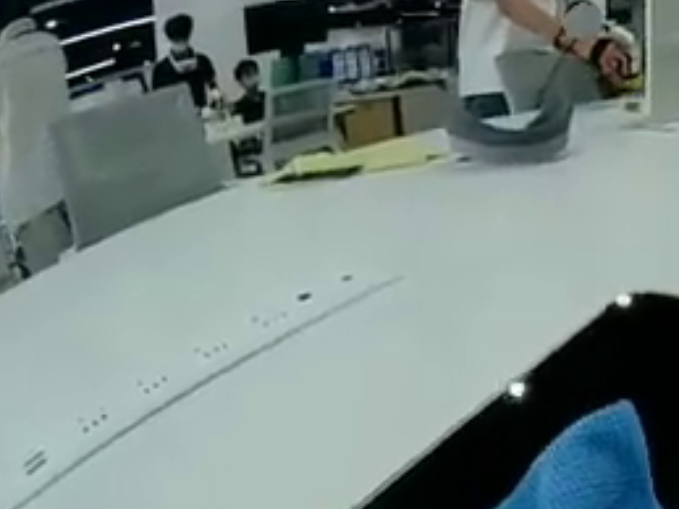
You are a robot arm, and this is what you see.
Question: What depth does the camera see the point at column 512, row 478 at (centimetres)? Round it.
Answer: 16cm

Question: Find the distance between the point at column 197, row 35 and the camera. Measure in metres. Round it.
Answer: 5.60m

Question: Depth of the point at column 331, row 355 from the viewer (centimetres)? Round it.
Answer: 28cm

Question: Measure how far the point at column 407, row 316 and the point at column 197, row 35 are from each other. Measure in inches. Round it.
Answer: 239in

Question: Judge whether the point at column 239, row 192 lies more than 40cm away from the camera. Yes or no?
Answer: yes

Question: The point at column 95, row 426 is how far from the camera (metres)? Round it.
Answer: 0.28m

